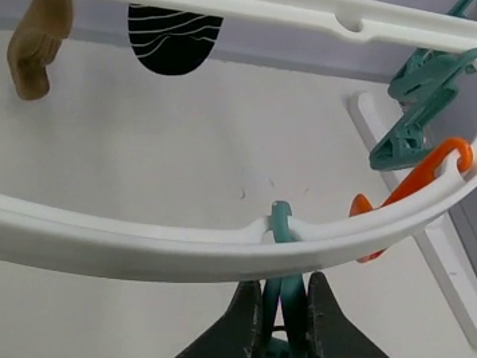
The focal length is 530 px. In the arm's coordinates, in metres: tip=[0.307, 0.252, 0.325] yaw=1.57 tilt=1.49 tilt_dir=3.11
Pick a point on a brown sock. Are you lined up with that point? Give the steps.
Brown sock: pixel (36, 43)
Going straight down, the gripper lands at: (287, 286)
Error right in the image: about -0.140 m
Error up in the image: about 0.282 m
Image right, in the arm's axes = (cos(yaw), sin(yaw)) = (cos(1.57), sin(1.57)) = (0.001, 1.000)
Image up, in the arm's axes = (-sin(yaw), cos(yaw)) = (-1.000, 0.001)
Move = error right * image right + error up * image up = -0.140 * (0.001, 1.000) + 0.282 * (-1.000, 0.001) = (-0.282, -0.140) m
Target = tip + move = (0.307, 0.252) + (-0.282, -0.140) = (0.025, 0.112) m
Length of the move = sqrt((-0.282)^2 + (-0.140)^2) = 0.315 m
Lined up (within 0.02 m)? 0.315 >= 0.02, so no
